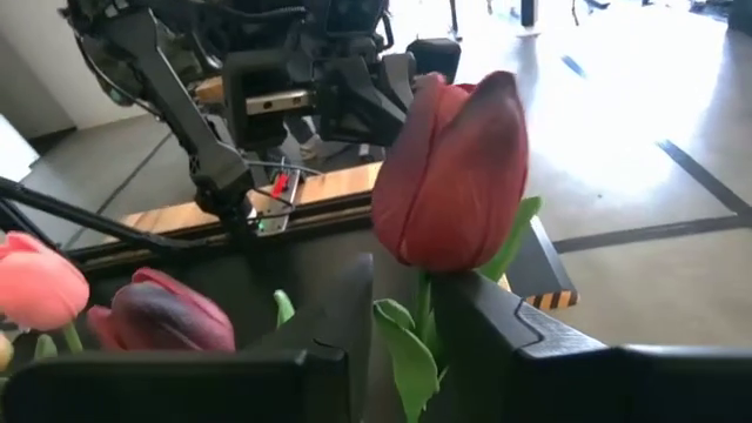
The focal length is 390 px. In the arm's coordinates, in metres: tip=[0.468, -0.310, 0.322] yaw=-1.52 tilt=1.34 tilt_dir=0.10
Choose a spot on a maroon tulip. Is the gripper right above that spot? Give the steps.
Maroon tulip: pixel (452, 176)
Going straight down, the gripper lands at: (410, 273)
Gap right in the image ≈ 0.014 m
Gap up in the image ≈ -0.003 m
Image right, in the arm's axes = (cos(yaw), sin(yaw)) = (cos(-1.52), sin(-1.52)) = (0.051, -0.999)
Image up, in the arm's axes = (-sin(yaw), cos(yaw)) = (0.999, 0.051)
Move = gap right * image right + gap up * image up = 0.014 * (0.051, -0.999) + (-0.003) * (0.999, 0.051) = (-0.002, -0.014) m
New position = tip + move = (0.468, -0.310) + (-0.002, -0.014) = (0.466, -0.324) m
Length of the move = sqrt((-0.002)^2 + (-0.014)^2) = 0.014 m
Lined up (within 0.02 m)? 0.014 < 0.02, so yes
